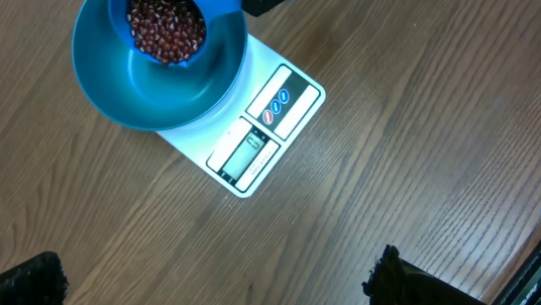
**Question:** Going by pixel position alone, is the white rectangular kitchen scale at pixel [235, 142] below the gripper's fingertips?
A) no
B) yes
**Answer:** A

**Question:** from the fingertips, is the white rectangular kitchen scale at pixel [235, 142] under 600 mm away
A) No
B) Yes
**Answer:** B

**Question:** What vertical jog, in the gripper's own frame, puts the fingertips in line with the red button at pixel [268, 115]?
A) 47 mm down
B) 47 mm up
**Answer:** A

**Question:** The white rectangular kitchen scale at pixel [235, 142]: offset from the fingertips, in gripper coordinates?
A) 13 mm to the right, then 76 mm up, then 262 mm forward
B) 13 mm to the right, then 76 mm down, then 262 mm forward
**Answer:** B

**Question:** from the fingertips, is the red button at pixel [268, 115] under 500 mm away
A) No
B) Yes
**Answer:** B

